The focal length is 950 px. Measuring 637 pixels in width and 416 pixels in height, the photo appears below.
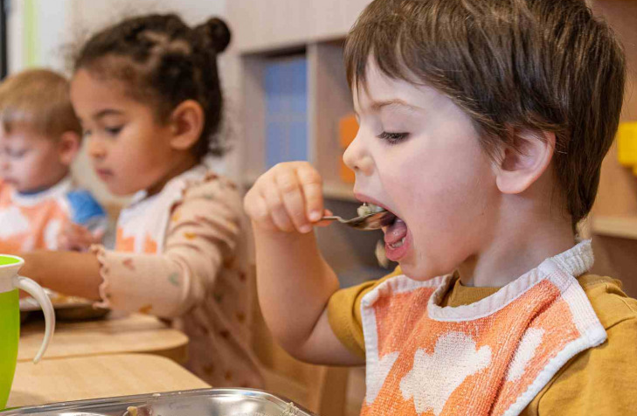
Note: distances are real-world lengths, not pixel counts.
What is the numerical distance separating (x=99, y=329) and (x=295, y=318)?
293 mm

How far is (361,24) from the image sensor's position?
854 mm

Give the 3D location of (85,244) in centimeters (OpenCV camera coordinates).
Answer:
(-37, 6, 148)

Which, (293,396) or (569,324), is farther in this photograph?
(293,396)

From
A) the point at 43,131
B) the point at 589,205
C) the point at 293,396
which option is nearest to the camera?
the point at 589,205

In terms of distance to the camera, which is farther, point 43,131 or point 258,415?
point 43,131

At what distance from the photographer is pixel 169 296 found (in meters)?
1.26

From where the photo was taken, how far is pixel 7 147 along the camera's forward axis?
227 cm

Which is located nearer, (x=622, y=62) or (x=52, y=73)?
(x=622, y=62)

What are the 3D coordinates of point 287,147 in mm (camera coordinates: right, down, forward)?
(-92, -182, 2840)

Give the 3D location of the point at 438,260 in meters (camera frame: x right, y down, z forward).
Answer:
(0.10, 0.04, 0.81)

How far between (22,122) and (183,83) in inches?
28.5

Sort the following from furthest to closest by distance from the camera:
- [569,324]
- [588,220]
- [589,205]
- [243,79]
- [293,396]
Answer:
[243,79] → [588,220] → [293,396] → [589,205] → [569,324]

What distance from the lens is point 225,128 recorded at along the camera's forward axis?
225 centimetres

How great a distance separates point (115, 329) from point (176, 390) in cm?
38

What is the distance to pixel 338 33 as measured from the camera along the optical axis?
2442 millimetres

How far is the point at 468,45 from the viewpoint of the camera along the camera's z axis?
77 cm

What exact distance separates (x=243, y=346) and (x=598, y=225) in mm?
649

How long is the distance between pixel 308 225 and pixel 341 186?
1516 millimetres

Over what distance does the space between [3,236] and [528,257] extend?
5.85ft

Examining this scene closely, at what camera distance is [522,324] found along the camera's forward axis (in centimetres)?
76

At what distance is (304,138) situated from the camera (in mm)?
2712

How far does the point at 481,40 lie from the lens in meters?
0.77
